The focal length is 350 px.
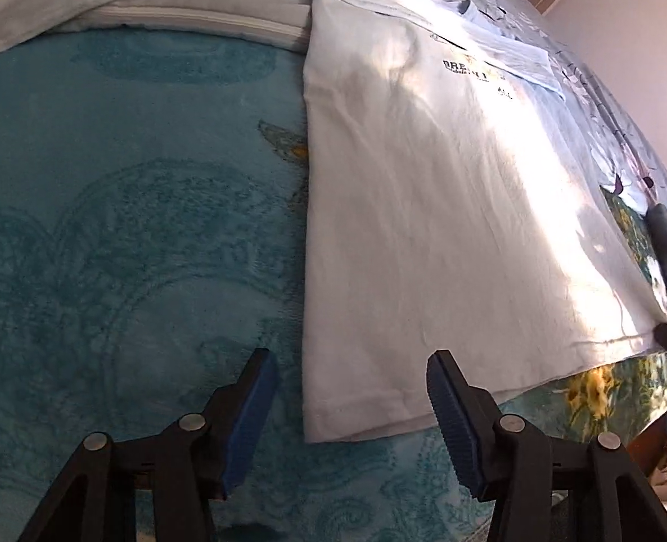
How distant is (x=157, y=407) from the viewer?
0.333ft

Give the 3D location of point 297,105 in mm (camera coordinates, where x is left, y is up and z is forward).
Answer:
(21, 95, 182)

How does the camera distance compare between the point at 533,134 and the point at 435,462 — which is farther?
the point at 533,134

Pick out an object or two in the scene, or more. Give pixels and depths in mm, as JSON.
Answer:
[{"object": "teal patterned blanket", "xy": [62, 262], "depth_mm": 105}, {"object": "pale blue T-shirt", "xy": [433, 217], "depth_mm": 172}]

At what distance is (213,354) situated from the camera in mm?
117

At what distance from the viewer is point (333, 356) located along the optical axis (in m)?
0.130

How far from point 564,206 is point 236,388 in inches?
10.98

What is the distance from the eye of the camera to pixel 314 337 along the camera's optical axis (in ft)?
0.429

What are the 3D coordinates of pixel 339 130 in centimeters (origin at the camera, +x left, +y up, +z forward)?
(-0.3, 7.4, 17.1)

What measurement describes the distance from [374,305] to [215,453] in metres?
0.093

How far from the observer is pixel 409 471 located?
124mm

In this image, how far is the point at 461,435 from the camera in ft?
0.253

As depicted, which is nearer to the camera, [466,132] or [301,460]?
[301,460]

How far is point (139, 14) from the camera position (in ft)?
0.519

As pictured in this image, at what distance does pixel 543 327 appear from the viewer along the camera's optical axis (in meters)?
0.179

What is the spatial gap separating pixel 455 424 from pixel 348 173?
0.401 ft

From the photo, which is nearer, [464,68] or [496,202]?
[496,202]

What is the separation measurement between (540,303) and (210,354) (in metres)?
0.185
